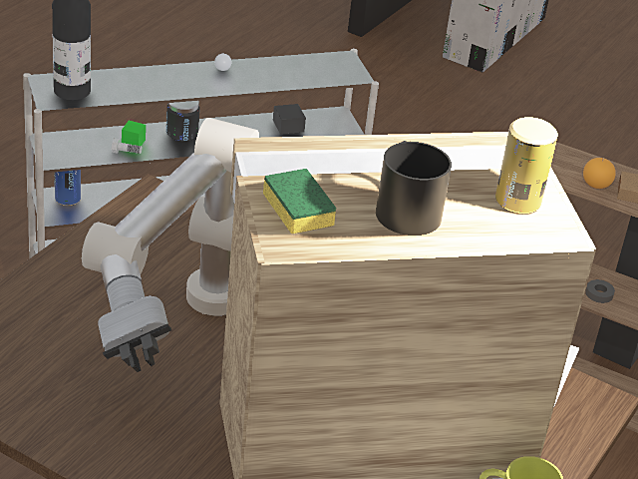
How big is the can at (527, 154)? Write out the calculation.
True size ≈ 13.2 cm
Edges: (515, 211), (536, 118)
Apparent size = √((536 - 515)² + (211 - 118)²) = 95 px
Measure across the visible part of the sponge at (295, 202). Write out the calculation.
True size ≈ 7.0 cm
Edges: (278, 215), (319, 186)
Apparent size = √((319 - 278)² + (215 - 186)²) = 50 px
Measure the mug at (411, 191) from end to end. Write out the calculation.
True size ≈ 12.8 cm
Edges: (404, 233), (420, 143)
Apparent size = √((420 - 404)² + (233 - 143)²) = 91 px
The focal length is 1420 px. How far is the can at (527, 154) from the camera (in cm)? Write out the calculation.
Distance from the camera = focal length × true size / apparent size = 1420 × 13.2 / 95 = 197.3 cm
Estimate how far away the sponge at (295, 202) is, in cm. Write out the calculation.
Distance from the camera = focal length × true size / apparent size = 1420 × 7.0 / 50 = 198.8 cm
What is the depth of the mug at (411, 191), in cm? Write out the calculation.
Distance from the camera = focal length × true size / apparent size = 1420 × 12.8 / 91 = 199.7 cm
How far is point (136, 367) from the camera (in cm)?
214.6
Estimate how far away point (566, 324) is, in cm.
200.4
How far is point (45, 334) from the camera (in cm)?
234.2
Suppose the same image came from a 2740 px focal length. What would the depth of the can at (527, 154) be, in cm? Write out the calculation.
Distance from the camera = focal length × true size / apparent size = 2740 × 13.2 / 95 = 380.7 cm
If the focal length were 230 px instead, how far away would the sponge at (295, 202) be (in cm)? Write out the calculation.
Distance from the camera = focal length × true size / apparent size = 230 × 7.0 / 50 = 32.2 cm
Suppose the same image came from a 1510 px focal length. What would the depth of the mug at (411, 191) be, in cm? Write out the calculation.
Distance from the camera = focal length × true size / apparent size = 1510 × 12.8 / 91 = 212.4 cm
